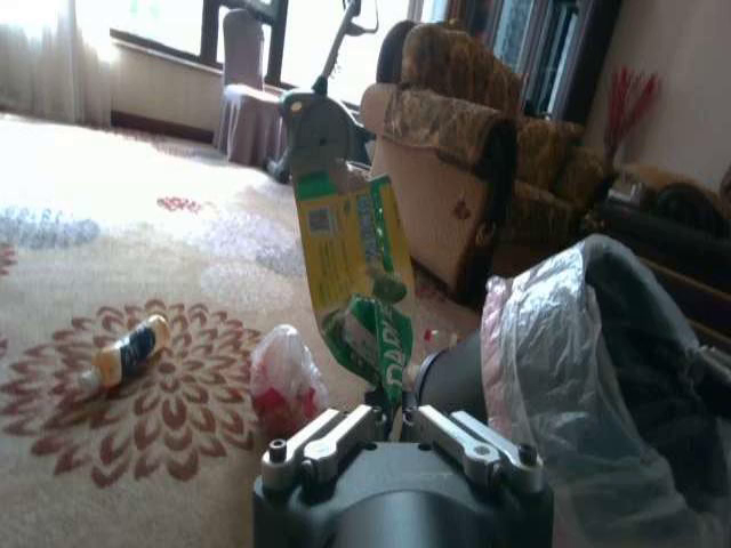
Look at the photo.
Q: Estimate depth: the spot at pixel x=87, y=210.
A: 4.9 ft
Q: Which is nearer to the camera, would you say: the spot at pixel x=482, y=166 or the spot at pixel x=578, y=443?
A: the spot at pixel x=578, y=443
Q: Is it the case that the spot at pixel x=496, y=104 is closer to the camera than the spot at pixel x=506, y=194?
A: no
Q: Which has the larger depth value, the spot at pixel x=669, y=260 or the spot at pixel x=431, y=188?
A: the spot at pixel x=431, y=188
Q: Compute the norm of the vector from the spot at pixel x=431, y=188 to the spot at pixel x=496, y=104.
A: 2.6 ft
